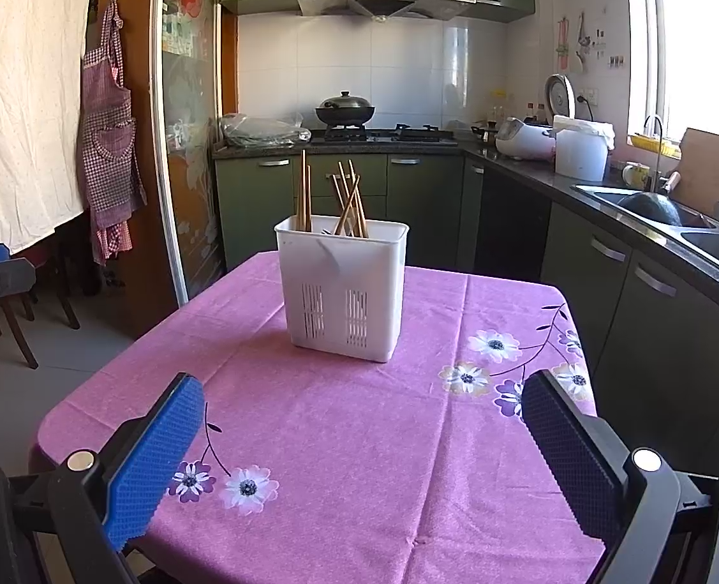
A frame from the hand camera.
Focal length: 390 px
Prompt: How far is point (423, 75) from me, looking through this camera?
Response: 2161 millimeters

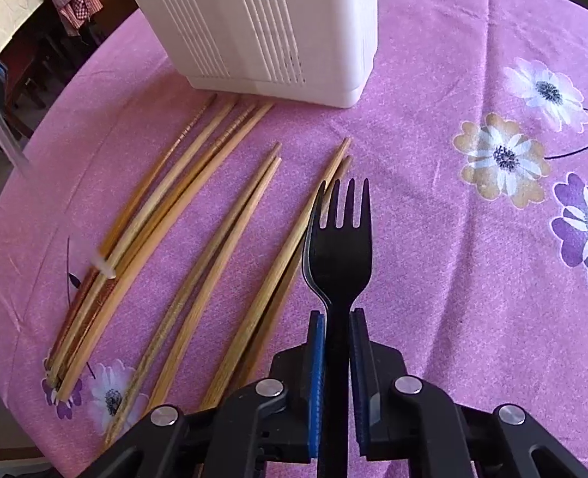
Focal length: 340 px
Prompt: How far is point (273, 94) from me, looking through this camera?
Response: 204 millimeters

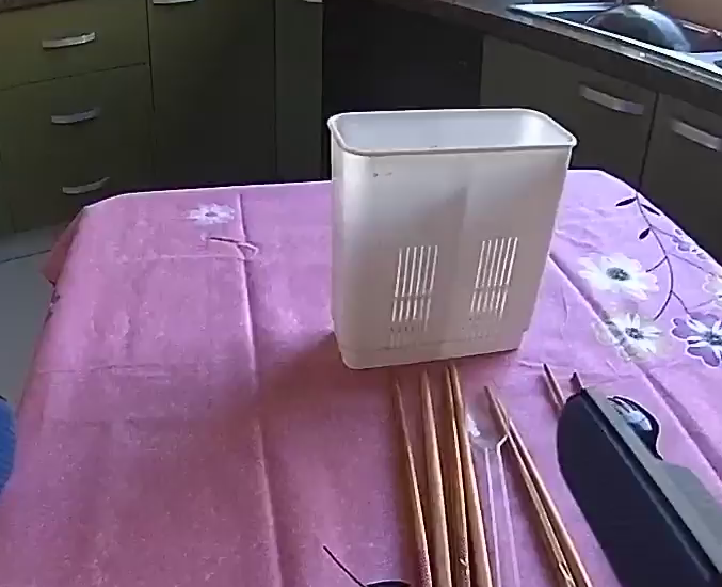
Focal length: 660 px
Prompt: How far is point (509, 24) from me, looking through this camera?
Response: 1111 millimeters

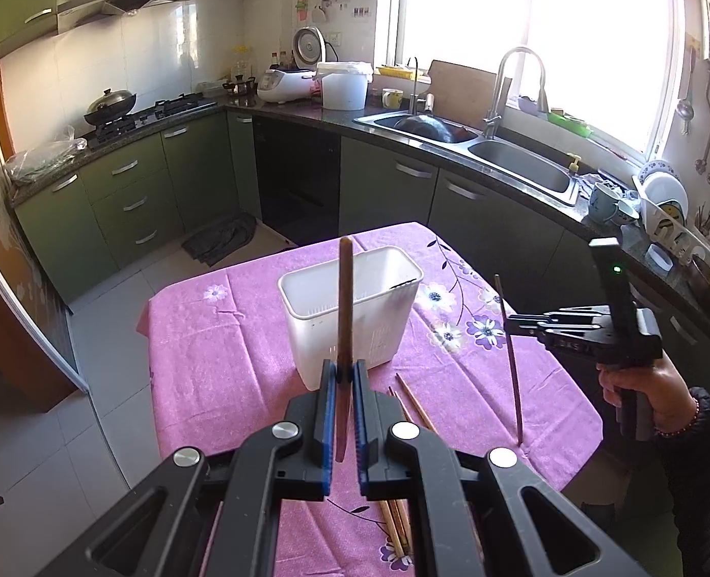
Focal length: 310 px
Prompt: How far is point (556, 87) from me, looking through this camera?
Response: 923 millimeters

